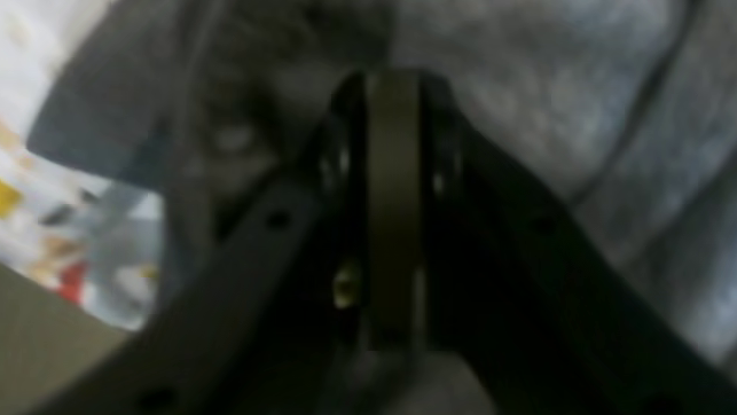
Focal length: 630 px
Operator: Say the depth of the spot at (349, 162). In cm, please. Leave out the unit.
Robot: 9.6
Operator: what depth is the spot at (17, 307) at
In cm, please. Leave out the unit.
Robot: 118.7
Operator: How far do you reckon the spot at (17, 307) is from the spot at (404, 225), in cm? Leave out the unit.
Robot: 127.8
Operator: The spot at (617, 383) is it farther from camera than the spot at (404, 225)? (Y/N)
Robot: N
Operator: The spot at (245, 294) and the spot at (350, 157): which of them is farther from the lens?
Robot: spot at (350, 157)
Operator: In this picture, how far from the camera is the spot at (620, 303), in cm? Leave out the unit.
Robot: 6.9
